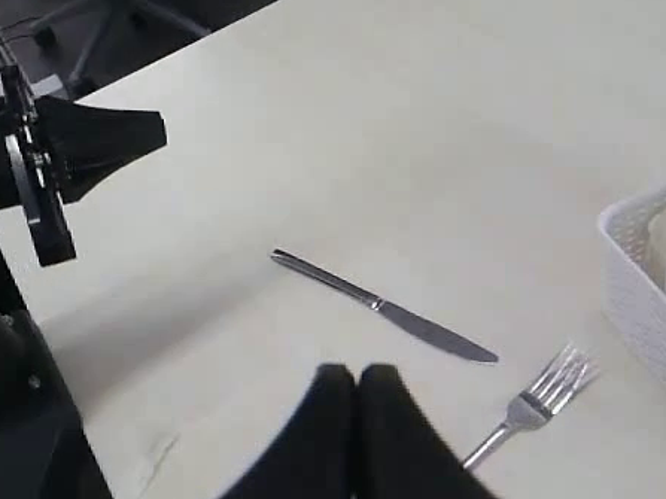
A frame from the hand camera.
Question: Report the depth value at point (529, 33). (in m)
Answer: Its depth is about 0.773m.

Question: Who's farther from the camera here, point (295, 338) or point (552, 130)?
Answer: Point (552, 130), I'd say.

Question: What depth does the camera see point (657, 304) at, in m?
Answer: It's about 0.439m away.

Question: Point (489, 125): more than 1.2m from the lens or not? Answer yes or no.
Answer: no

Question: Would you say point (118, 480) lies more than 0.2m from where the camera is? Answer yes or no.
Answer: yes

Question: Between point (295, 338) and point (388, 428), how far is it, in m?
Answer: Approximately 0.476m.

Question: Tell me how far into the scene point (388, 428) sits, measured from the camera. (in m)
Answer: It's about 0.094m away.

